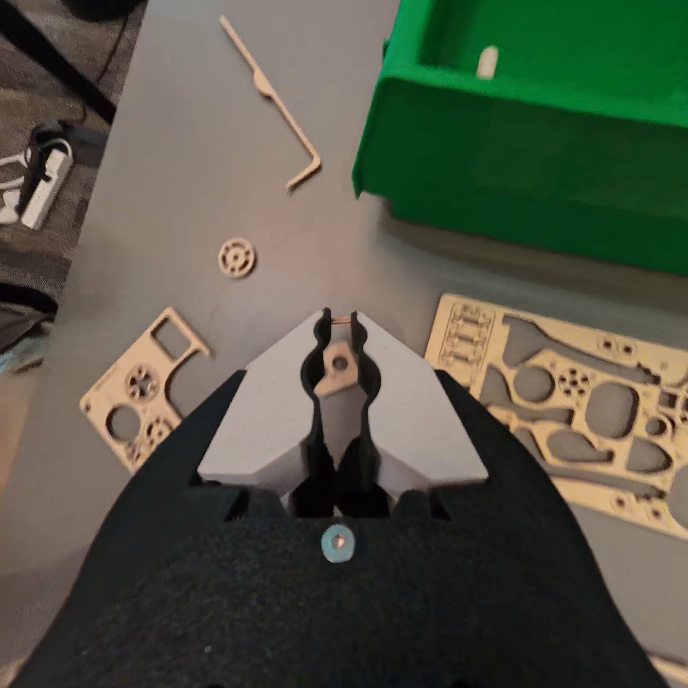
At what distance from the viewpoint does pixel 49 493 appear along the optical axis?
195 millimetres

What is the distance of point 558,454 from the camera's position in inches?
6.13

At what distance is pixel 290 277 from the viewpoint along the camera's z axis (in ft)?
0.597

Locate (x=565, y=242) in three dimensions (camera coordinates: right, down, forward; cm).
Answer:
(11.3, -5.2, 14.7)

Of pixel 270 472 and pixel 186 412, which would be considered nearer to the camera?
pixel 270 472

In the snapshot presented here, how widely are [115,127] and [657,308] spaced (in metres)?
0.357

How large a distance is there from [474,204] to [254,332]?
5.47 inches

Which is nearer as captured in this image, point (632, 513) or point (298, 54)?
point (632, 513)

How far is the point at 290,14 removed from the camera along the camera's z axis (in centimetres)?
18.9

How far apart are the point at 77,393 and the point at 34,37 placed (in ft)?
1.452

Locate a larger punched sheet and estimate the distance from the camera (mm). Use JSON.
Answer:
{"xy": [558, 402], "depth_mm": 155}

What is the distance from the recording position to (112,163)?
20.1 centimetres

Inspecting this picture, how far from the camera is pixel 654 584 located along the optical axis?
5.83 inches

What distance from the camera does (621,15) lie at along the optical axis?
16.2 cm

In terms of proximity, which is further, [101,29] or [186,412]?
[101,29]

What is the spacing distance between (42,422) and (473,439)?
0.894ft

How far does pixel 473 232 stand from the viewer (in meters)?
0.163

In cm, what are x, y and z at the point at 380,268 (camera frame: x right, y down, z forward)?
(2.2, -4.6, 17.5)
